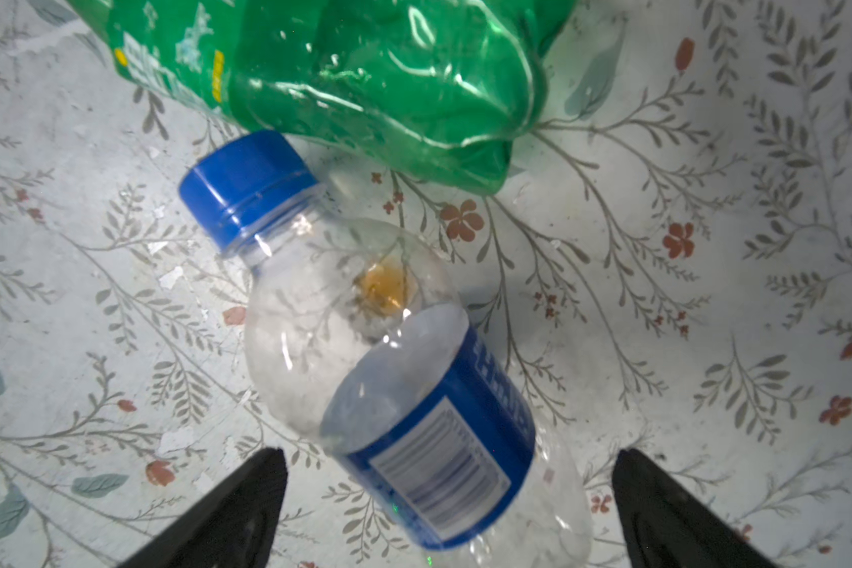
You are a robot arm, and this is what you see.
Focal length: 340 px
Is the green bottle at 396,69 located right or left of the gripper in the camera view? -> left
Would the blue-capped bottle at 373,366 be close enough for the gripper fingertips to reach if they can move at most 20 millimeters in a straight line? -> no
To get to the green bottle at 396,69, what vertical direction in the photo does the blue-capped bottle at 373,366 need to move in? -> up
